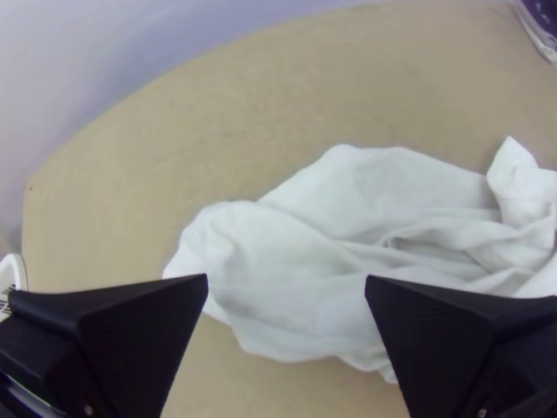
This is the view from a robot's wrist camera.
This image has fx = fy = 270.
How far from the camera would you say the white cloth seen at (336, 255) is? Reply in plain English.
From the lens, the white cloth seen at (336, 255) is about 6.3 inches away.
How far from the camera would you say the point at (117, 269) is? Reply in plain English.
From the lens, the point at (117, 269) is about 8.2 inches away.
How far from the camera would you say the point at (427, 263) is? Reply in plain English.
From the lens, the point at (427, 263) is about 6.3 inches away.
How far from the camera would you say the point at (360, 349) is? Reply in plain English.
From the lens, the point at (360, 349) is about 5.7 inches away.
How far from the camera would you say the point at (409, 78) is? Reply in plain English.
From the lens, the point at (409, 78) is about 9.0 inches away.
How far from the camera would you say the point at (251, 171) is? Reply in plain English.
From the lens, the point at (251, 171) is about 8.6 inches away.
